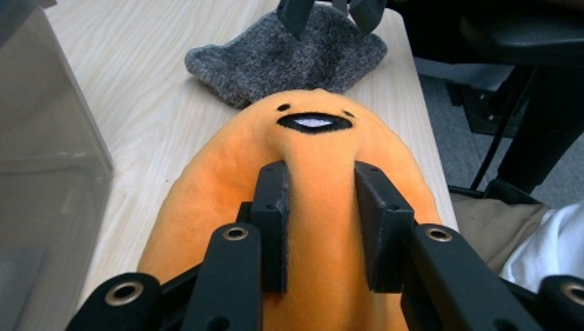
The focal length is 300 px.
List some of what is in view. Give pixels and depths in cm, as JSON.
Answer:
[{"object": "grey fuzzy cloth", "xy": [289, 58], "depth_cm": 25.1}]

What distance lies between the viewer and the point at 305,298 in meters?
0.078

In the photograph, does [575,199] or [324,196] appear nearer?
[324,196]

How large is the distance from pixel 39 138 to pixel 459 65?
5.126 feet

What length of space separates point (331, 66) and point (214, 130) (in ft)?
0.384

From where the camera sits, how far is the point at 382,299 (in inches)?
3.22

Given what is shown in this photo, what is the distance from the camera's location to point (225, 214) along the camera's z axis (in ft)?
0.333

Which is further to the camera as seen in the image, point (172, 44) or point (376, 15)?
point (172, 44)

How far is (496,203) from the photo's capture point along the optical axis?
33.7 centimetres

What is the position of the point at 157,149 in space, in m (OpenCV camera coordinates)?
(-0.105, -0.013, 0.233)

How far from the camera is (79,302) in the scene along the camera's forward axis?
6.39 inches

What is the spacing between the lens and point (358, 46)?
287 mm

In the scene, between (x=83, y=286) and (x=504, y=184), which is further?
(x=504, y=184)

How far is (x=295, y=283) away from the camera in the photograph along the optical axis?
8.0 centimetres

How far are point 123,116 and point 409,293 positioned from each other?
26.1 cm

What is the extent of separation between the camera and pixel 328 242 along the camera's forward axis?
80mm

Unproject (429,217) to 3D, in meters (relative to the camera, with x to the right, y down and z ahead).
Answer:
(0.044, 0.017, 0.096)

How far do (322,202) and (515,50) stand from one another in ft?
0.927
